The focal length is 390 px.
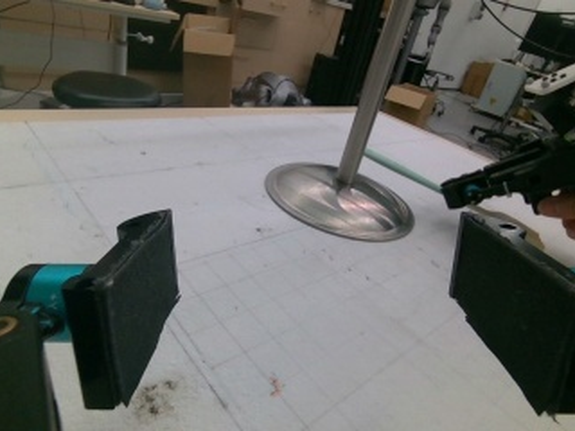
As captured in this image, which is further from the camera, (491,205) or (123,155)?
(491,205)

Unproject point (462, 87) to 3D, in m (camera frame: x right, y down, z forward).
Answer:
(1.884, -1.385, 4.236)

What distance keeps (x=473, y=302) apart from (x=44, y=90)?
2.427 metres

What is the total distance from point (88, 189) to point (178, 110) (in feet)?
0.789

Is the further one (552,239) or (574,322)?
(552,239)

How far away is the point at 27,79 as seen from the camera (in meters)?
1.974

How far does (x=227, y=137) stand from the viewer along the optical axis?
0.467m

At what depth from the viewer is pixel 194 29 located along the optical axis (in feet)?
6.895

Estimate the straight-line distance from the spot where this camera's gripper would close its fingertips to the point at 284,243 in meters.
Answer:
0.186

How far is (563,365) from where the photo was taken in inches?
2.67

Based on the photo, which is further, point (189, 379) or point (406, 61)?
point (406, 61)

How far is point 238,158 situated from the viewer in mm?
418

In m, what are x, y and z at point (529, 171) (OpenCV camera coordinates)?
(0.207, -0.038, 0.338)

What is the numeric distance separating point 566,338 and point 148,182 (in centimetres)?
31.7

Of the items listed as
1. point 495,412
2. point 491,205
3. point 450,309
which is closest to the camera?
point 495,412

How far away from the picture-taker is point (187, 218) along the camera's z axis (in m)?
0.297

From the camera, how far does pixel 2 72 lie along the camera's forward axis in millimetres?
1929

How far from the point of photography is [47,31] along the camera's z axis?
1924 mm

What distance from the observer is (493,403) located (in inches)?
8.35

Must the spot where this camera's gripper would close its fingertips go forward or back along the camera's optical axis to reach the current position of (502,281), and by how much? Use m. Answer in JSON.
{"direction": "back", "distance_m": 0.029}

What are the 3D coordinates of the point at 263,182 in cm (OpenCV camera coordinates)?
(-2.4, -3.3, 38.3)

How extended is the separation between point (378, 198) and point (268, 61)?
2.931m

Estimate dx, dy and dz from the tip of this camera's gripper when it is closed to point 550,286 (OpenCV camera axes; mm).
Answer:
(41, 5, -43)

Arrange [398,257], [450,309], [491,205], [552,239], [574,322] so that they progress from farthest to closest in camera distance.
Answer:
[491,205], [552,239], [398,257], [450,309], [574,322]

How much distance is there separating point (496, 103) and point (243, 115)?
393.4 cm

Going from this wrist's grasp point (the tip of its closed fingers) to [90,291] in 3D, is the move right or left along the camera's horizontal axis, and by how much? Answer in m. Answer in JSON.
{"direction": "left", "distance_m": 0.039}
